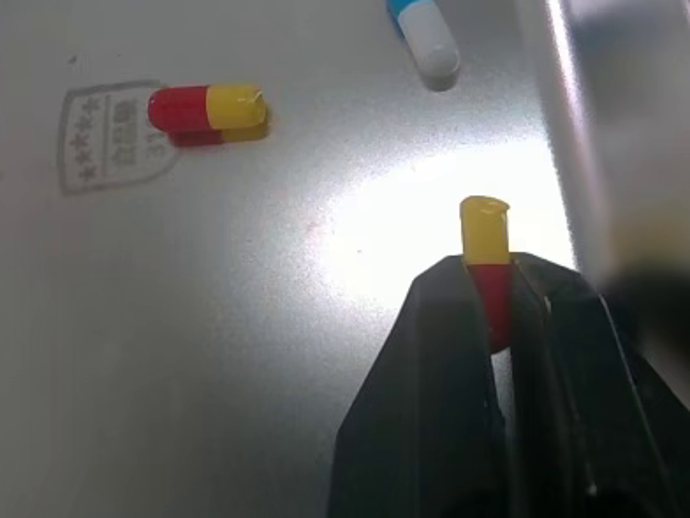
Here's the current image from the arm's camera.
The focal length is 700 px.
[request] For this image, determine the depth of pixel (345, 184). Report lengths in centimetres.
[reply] Somewhere near 11.5 centimetres.
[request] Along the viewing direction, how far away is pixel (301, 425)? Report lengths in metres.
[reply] 0.106 metres or so.
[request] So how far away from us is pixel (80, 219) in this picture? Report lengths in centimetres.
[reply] I'd estimate 12.3 centimetres.
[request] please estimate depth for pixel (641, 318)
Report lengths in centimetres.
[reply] Pixel (641, 318) sits about 9.9 centimetres away.
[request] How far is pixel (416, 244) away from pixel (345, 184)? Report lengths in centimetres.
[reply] My estimate is 1.6 centimetres.
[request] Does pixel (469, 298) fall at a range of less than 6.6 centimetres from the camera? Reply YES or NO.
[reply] NO.
